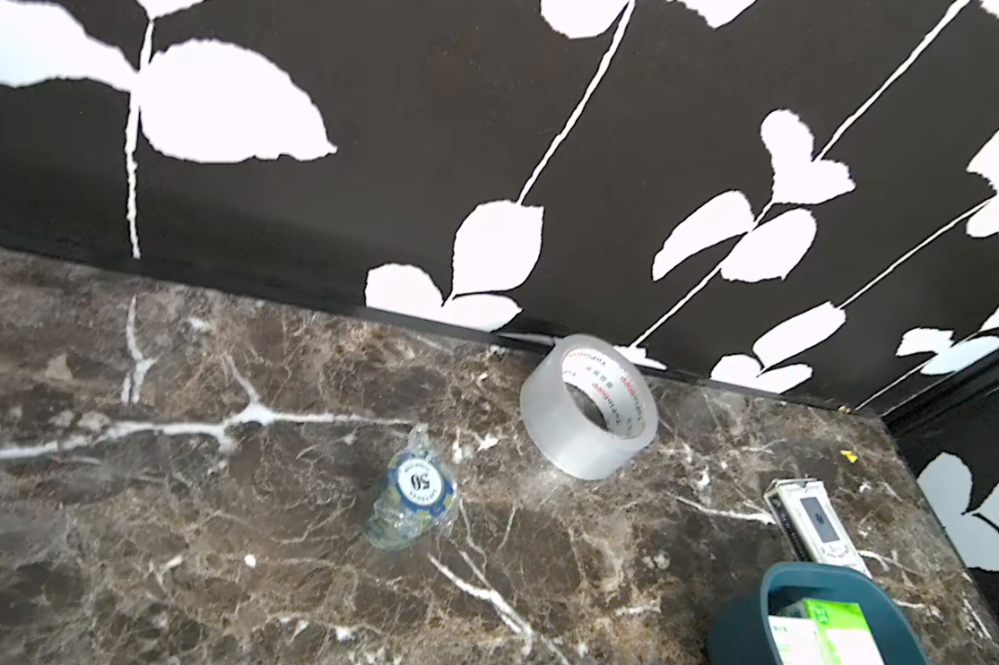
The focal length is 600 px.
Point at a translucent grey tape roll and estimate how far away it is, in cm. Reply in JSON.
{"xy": [586, 450], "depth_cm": 44.4}
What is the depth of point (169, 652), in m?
0.28
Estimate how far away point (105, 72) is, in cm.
31.5
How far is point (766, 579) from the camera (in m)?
0.39
